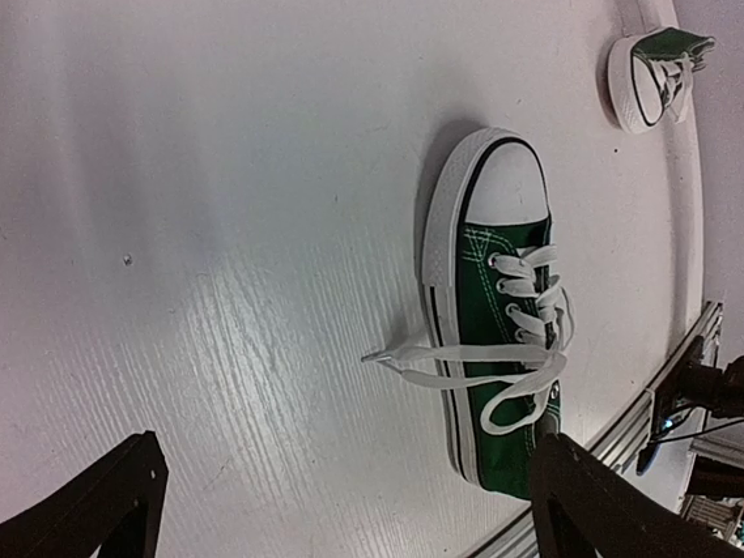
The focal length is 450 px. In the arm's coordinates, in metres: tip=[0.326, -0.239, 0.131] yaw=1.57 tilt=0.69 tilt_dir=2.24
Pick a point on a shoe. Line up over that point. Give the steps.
Shoe: pixel (498, 306)
Where the gripper would land: (208, 337)
Gap right in the image ≈ 0.158 m
Gap up in the image ≈ 0.005 m
Image right, in the arm's axes = (cos(yaw), sin(yaw)) = (cos(1.57), sin(1.57)) = (0.001, 1.000)
Image up, in the arm's axes = (-sin(yaw), cos(yaw)) = (-1.000, 0.001)
Move = gap right × image right + gap up × image up = 0.158 × (0.001, 1.000) + 0.005 × (-1.000, 0.001) = (-0.005, 0.158) m
New position = tip + move = (0.326, -0.239) + (-0.005, 0.158) = (0.321, -0.081) m
Length of the move = √((-0.005)² + 0.158²) = 0.158 m
Lined up before the move (within 0.02 m)? 0.158 ≥ 0.02, so no
